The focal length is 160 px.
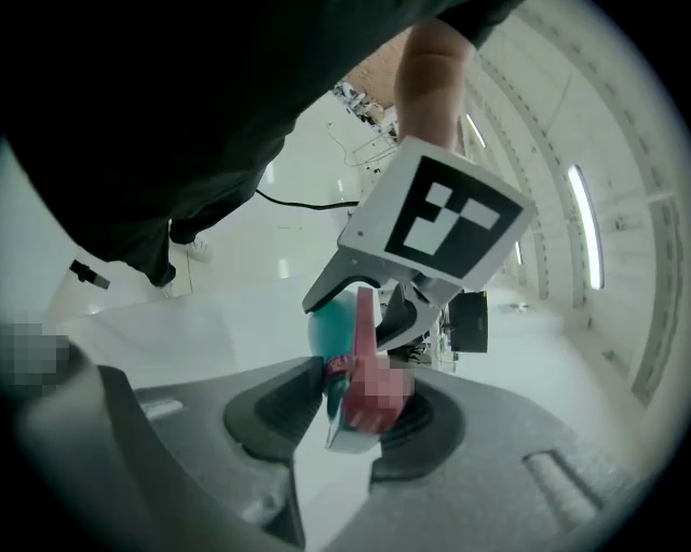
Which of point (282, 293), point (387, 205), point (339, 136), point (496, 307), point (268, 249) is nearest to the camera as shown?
point (387, 205)

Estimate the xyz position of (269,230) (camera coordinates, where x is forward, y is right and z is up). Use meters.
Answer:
(1.097, -0.566, 0.353)

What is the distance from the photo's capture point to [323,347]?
0.142 meters

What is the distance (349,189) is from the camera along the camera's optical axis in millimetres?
1893

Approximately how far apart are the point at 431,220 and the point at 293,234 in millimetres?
1288

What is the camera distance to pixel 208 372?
18.1cm

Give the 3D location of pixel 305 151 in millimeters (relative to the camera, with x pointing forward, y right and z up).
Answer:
(1459, -450, 1363)

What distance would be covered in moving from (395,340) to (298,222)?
1.327m

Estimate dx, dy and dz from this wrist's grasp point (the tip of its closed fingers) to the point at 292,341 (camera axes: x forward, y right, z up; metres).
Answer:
(0.192, -0.101, -0.070)

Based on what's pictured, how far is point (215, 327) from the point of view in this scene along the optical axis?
20.4 cm

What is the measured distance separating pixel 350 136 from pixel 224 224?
8.076ft

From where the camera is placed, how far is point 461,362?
154.5 cm

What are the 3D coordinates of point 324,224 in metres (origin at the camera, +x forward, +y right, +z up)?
(1.506, -0.216, 0.514)

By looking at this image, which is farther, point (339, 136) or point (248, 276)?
point (339, 136)

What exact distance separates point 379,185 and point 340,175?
2.121 m

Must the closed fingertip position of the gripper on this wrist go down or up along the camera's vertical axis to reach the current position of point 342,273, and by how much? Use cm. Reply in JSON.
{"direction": "up", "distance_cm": 5.8}

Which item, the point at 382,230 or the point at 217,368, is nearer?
the point at 382,230

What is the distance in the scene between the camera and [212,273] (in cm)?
78.7

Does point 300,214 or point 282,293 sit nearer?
point 282,293

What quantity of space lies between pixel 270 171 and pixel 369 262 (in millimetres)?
1521

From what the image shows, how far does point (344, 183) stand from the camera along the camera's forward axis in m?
1.846

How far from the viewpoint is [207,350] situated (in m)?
0.188

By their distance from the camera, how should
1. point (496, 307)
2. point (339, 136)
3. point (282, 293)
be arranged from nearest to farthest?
point (282, 293)
point (339, 136)
point (496, 307)

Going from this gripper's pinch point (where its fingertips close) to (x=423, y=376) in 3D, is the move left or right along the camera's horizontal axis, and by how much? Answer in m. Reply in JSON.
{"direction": "right", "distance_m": 0.036}

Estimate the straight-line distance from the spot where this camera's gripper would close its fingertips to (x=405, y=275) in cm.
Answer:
8.3

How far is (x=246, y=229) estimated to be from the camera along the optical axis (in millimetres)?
974

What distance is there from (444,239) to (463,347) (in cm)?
177.9
